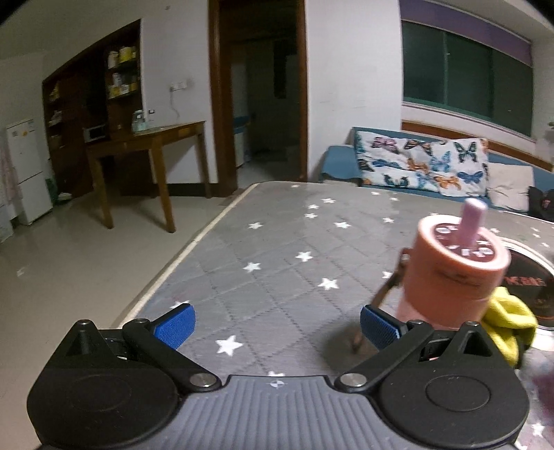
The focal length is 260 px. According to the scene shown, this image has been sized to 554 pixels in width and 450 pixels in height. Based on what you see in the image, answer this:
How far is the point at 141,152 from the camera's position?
2.524m

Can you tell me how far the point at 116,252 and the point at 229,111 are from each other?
5.690ft

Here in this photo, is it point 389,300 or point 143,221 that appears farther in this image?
point 143,221

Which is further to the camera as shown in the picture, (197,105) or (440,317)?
(197,105)

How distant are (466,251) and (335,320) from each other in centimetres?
16.3

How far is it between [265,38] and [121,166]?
3.049 metres

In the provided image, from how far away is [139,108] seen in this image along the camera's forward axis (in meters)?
2.386

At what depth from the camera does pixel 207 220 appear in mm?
2213

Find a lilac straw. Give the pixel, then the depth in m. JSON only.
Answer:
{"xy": [471, 221], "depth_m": 0.151}

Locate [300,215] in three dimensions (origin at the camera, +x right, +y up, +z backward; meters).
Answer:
(0.042, 0.058, -0.517)

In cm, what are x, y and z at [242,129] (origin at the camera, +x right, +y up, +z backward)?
(-51.7, 162.6, -340.8)

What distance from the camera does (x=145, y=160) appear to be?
2.567m

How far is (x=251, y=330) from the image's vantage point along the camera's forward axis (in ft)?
0.869

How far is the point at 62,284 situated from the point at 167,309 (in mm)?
1882

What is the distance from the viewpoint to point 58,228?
2.270 m

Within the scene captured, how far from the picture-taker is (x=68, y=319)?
3.721ft

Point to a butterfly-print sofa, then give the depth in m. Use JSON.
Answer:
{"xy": [422, 166], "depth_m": 1.708}

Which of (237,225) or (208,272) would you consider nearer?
(208,272)

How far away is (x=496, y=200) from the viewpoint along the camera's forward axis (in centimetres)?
150.4
